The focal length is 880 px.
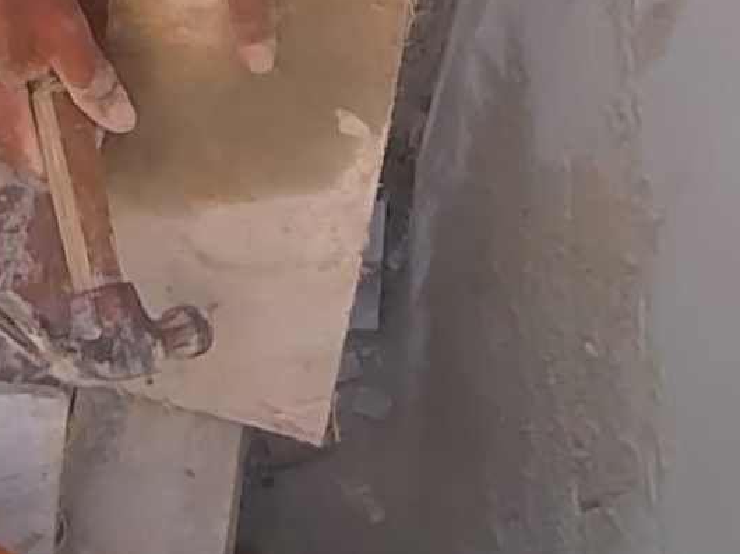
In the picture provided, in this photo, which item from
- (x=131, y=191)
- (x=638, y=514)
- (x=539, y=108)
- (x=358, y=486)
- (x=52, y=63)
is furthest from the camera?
(x=358, y=486)

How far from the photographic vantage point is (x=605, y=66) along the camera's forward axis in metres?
0.849

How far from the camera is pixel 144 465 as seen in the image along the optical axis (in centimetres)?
57.0

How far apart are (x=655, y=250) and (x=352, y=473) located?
1835mm

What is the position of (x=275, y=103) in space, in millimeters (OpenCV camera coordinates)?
(-51, -93, 463)

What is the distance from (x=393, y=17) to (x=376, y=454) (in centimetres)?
209.8

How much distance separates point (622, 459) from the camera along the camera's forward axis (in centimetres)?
73.9

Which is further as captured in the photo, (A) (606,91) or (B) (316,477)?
(B) (316,477)

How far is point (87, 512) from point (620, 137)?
1.775ft

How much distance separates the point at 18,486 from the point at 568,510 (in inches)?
21.27

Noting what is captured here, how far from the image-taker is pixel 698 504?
23.37 inches

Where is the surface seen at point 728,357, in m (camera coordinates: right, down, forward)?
(0.208, 0.045, 0.567)

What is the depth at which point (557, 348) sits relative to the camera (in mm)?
953

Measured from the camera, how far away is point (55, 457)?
1.670 feet

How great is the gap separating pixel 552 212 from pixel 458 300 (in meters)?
0.553

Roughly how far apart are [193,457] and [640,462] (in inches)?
13.10

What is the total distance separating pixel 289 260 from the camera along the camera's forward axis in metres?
0.509

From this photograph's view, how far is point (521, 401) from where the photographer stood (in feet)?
3.590

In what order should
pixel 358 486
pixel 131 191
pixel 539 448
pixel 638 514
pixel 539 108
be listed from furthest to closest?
pixel 358 486, pixel 539 108, pixel 539 448, pixel 638 514, pixel 131 191

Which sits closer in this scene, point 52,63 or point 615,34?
point 52,63

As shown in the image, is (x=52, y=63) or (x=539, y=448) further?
(x=539, y=448)

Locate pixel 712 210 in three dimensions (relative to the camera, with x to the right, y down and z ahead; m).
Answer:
(0.216, -0.046, 0.602)

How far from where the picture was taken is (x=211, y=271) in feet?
1.702
